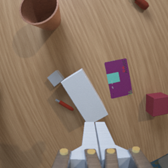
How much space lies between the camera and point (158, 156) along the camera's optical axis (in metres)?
0.340

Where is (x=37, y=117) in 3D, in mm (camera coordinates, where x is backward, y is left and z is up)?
(-320, 118, -84)

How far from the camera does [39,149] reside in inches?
13.15

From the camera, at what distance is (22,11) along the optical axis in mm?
202

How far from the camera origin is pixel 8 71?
30.3 centimetres

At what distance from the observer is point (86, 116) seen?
9.15 inches

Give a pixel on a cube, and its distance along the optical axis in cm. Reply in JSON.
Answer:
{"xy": [55, 77], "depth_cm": 28.1}

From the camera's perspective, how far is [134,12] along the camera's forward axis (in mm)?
282

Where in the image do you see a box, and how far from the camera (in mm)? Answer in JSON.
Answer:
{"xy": [84, 96], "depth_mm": 227}

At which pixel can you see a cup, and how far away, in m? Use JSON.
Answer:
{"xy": [41, 9], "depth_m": 0.258}

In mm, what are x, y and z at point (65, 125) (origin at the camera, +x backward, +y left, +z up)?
(-322, 46, -102)

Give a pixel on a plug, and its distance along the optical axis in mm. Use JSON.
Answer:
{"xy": [64, 104], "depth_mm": 306}

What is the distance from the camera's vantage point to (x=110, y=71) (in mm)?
302

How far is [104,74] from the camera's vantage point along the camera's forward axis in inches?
11.98

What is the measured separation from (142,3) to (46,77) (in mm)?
288

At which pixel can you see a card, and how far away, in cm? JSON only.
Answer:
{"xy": [118, 78], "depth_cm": 30.5}
